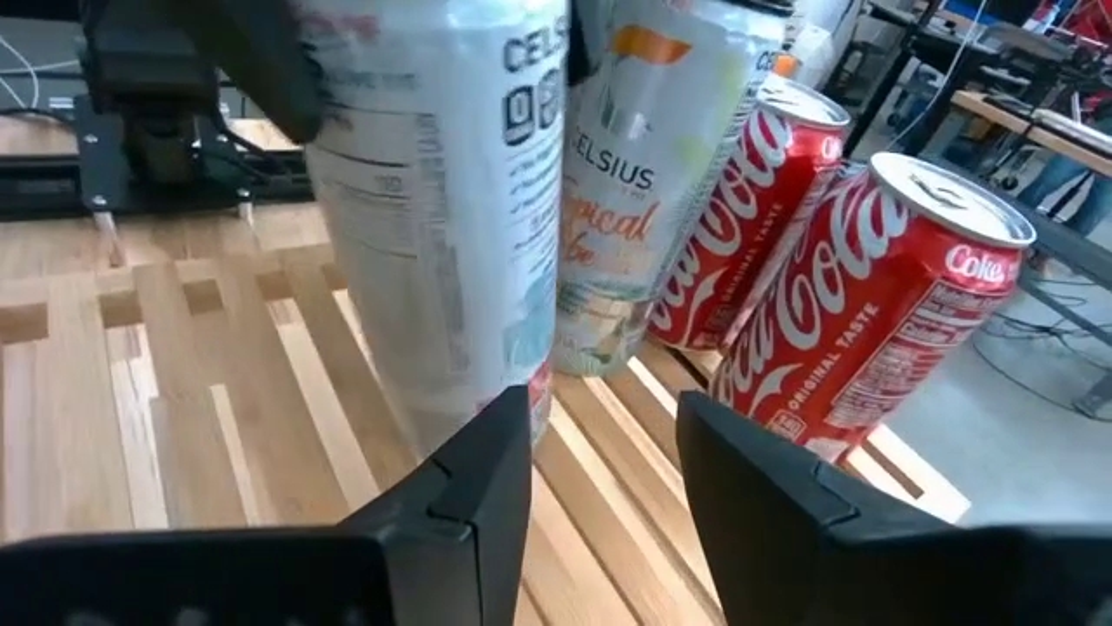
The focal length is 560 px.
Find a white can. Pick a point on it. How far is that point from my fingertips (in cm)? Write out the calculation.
Where the fingertips would meet: pixel (621, 408), depth ≈ 10.9 cm
White can: pixel (435, 150), depth ≈ 9.6 cm
Forward = object depth - fingertip depth = 9.6 - 10.9 = -1.3 cm
Right of the fingertips ≈ -3.3 cm
Down from the fingertips ≈ -4.6 cm
Distance = √(forward² + right² + down²) = √((-1.3)² + (-3.3)² + (-4.6)²) = 5.8 cm
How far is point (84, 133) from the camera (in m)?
0.517
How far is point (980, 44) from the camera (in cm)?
259.3
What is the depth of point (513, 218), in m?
0.114
